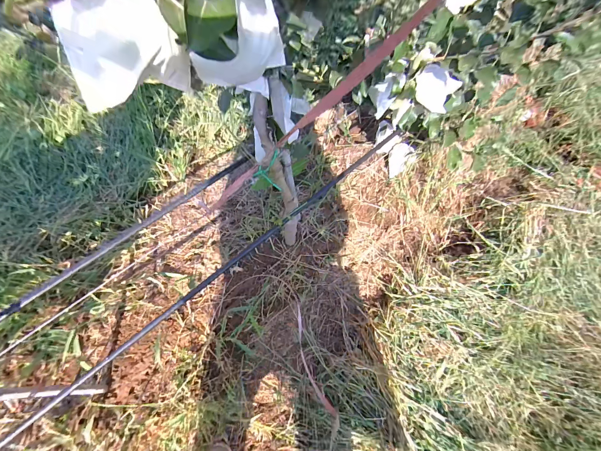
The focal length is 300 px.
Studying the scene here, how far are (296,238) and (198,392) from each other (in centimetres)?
53.1

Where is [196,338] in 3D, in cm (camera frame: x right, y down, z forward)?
(-30.5, 33.5, 87.9)

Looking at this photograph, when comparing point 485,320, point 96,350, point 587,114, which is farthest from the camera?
point 587,114

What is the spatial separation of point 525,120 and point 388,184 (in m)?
0.839

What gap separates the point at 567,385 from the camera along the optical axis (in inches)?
33.34

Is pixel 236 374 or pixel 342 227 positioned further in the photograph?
pixel 342 227

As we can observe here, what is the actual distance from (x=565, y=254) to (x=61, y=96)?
84.42 inches

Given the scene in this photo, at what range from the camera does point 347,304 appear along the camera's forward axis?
1.040 metres

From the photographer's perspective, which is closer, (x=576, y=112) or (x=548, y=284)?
(x=548, y=284)

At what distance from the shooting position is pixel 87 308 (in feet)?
3.072

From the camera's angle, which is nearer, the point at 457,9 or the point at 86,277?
the point at 457,9

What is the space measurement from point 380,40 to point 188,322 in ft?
2.924

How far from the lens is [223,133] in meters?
1.475

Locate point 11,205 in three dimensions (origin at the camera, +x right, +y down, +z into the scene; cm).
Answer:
(-111.2, -7.8, 114.8)

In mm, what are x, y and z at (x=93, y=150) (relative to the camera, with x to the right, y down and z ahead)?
(-923, -335, 1327)

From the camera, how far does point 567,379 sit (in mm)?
850

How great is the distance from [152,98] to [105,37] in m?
1.344

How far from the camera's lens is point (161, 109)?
4.620ft

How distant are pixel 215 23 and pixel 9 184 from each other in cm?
146.9

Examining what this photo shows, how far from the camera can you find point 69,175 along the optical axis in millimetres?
1277

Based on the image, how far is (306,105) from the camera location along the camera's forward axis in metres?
1.110

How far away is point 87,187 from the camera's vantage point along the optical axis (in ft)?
4.093

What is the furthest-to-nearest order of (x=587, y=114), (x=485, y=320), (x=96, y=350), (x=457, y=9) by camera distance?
(x=587, y=114)
(x=485, y=320)
(x=96, y=350)
(x=457, y=9)
